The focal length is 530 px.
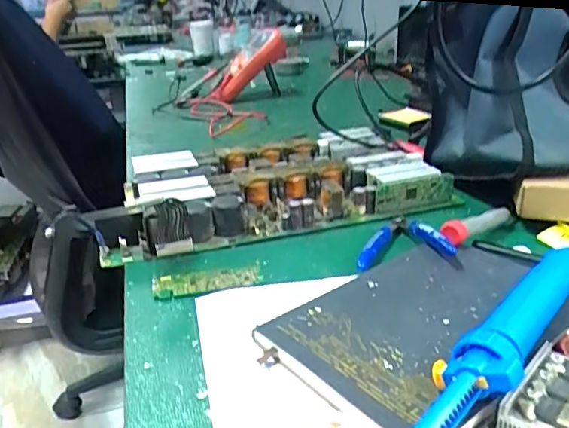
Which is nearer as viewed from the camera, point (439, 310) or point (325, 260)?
point (439, 310)

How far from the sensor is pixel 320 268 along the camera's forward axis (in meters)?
0.450

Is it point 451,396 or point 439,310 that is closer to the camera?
point 451,396

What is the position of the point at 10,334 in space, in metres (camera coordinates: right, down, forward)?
(-0.908, 0.397, 1.758)

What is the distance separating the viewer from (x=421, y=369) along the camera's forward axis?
0.318m

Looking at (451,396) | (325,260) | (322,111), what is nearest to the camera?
(451,396)

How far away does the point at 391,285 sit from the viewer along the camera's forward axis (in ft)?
1.316

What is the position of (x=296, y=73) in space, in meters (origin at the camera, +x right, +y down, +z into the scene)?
(0.032, -0.359, 1.359)

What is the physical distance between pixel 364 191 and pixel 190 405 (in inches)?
11.67

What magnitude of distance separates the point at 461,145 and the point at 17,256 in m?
1.406

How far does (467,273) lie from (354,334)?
120 mm

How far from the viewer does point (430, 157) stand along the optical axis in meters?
0.663

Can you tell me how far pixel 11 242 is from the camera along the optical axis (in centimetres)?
158.4

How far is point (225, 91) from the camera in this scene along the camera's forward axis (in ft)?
3.499

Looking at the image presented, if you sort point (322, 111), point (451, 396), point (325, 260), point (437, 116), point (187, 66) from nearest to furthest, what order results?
point (451, 396) → point (325, 260) → point (437, 116) → point (322, 111) → point (187, 66)

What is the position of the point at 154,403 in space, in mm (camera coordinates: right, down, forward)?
(-78, 114, 319)

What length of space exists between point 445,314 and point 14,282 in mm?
1439

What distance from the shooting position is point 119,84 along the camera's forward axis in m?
1.448

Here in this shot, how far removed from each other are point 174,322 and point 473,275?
23.1 centimetres

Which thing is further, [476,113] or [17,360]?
[17,360]

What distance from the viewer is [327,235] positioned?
52.4 cm

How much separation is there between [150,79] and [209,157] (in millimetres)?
890

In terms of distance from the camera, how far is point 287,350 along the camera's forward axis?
1.124 feet
